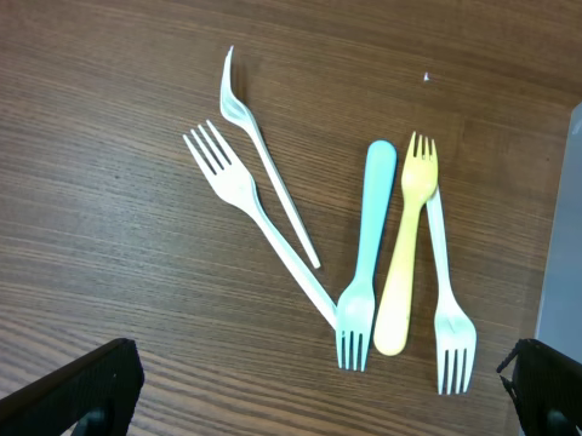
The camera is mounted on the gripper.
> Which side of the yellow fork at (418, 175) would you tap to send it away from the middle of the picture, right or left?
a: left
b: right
a
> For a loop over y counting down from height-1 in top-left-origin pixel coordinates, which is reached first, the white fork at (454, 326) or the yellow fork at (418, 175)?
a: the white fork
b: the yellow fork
a
